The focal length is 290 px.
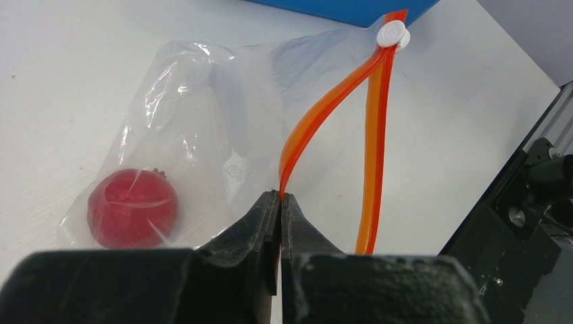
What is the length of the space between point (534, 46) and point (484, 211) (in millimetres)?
408

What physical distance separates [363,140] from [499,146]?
257 mm

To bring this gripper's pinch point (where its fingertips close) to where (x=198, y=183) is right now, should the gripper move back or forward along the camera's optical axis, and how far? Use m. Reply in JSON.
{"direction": "forward", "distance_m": 0.184}

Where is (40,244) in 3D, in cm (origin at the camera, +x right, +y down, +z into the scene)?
(-23.6, 7.4, 27.3)

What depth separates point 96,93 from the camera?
330 mm

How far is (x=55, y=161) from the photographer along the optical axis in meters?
0.297

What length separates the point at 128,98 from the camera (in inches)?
13.33

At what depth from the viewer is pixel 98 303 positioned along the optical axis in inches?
1.19

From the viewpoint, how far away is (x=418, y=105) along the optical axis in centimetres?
46.1

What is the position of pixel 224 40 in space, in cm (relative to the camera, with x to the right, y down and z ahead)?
(-9.0, -17.1, 39.9)

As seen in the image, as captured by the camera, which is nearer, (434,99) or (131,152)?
(131,152)

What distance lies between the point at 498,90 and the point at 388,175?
1.025 feet

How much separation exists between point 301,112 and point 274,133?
0.050 m

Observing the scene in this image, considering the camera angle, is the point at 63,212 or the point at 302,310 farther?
the point at 63,212

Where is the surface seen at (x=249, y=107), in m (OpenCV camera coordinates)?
(-0.053, -0.075, 0.381)

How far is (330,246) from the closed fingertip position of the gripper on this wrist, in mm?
70

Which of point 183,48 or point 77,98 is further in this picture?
point 183,48

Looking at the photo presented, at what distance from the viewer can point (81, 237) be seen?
0.284 m

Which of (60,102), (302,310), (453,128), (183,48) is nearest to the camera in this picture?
(302,310)

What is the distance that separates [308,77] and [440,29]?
30.4 centimetres

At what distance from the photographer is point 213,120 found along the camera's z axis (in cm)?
36.1

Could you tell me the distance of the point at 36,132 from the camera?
301 mm

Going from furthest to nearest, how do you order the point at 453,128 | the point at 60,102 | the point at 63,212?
the point at 453,128
the point at 60,102
the point at 63,212

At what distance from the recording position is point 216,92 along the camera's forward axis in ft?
1.220

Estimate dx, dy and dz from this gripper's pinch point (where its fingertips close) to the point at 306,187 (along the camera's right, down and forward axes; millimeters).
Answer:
(25, 11, 216)

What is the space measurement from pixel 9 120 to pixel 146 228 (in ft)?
0.586

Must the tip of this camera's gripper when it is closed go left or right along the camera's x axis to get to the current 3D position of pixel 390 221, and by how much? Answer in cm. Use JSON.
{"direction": "right", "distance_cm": 13.6}
